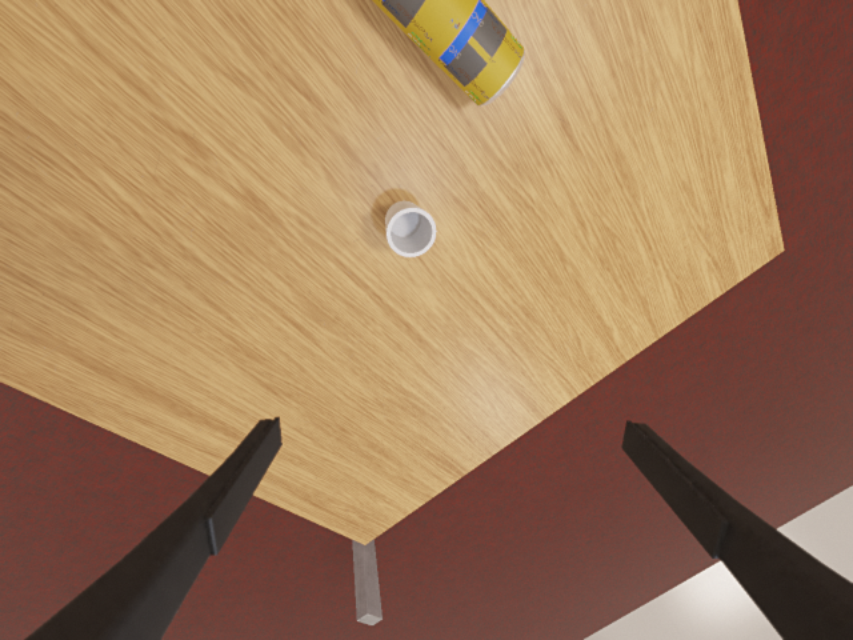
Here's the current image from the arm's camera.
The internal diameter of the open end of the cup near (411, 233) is 39 mm.
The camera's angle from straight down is 33 degrees.
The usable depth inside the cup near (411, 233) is 37 mm.
